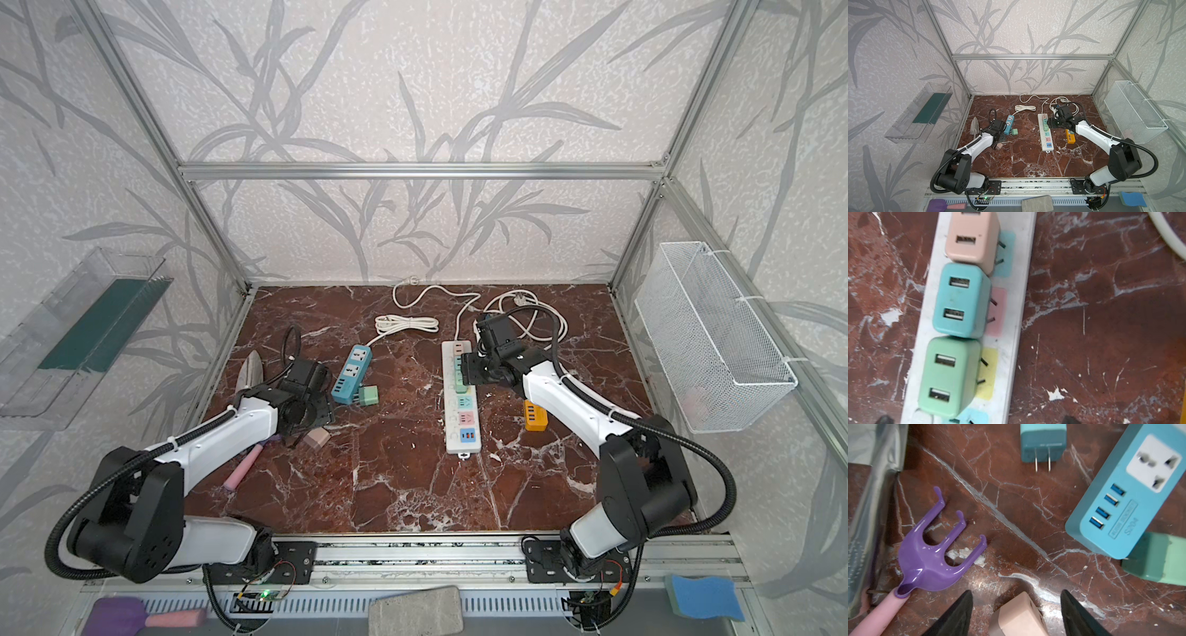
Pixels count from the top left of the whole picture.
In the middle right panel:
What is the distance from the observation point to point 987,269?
16.6 cm

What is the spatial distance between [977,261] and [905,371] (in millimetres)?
132

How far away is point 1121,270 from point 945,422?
0.176m

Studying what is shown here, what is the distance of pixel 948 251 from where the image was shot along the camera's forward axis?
0.150m

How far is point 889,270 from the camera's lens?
0.752 ft

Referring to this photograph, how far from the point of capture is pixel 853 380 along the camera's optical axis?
227mm

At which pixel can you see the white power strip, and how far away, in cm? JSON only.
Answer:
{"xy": [1025, 217], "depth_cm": 19.4}

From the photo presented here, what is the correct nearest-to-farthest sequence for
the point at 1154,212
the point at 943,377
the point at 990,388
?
the point at 943,377
the point at 990,388
the point at 1154,212

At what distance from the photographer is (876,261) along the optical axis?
0.230 meters

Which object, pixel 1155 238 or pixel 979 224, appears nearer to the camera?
pixel 979 224

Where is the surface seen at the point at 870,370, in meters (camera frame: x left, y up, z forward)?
(0.137, -0.045, 0.227)

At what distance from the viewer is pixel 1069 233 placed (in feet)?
0.733

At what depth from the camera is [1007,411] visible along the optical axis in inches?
7.61

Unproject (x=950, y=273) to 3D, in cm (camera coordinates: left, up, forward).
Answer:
(4.1, 2.5, 14.9)

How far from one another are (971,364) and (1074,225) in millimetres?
143

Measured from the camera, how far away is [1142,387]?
0.717 ft

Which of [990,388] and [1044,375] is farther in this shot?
[1044,375]

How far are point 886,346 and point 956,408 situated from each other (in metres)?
0.120
